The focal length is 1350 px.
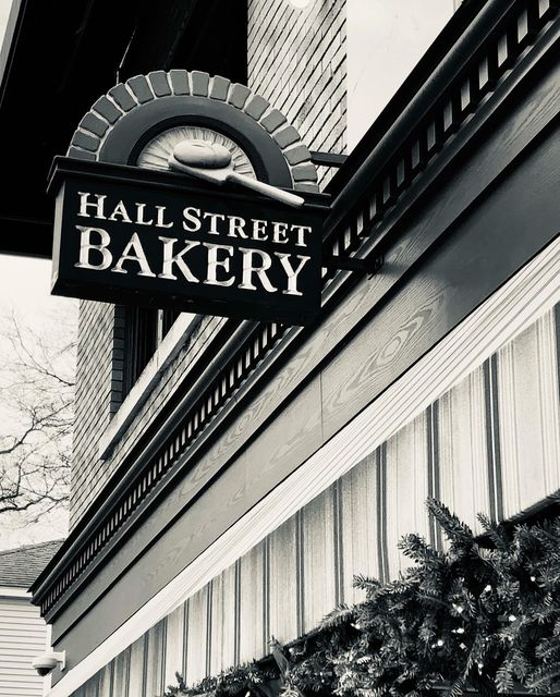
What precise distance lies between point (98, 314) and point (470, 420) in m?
7.66

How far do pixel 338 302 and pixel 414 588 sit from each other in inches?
70.7

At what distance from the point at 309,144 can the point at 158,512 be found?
2.84 metres

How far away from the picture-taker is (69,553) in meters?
10.5

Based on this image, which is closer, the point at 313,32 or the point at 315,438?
the point at 315,438

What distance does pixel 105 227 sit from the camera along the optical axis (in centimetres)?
502

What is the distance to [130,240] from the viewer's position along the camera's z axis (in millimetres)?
5031

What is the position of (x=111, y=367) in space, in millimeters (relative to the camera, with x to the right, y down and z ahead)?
(-1351, 153, 10805)

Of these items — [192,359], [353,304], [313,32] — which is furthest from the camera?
[192,359]

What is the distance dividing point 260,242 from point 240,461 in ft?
6.86

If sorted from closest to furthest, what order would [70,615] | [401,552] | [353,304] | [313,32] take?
1. [401,552]
2. [353,304]
3. [313,32]
4. [70,615]

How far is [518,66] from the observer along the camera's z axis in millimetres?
4297

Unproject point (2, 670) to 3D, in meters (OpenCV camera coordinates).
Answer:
(-4.39, 5.10, 21.31)

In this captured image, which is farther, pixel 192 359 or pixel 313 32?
pixel 192 359

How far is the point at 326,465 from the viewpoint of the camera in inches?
218

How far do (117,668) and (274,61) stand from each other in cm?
389

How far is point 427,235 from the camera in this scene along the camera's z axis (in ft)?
16.1

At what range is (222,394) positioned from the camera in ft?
23.6

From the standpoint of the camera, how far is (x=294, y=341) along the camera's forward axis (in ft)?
20.2

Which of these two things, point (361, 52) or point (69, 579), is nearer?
point (361, 52)

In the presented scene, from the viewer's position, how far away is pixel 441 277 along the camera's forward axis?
4.80 meters

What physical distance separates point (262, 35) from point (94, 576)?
14.2 feet

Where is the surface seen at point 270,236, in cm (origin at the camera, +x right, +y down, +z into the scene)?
(-4, -43, 516)
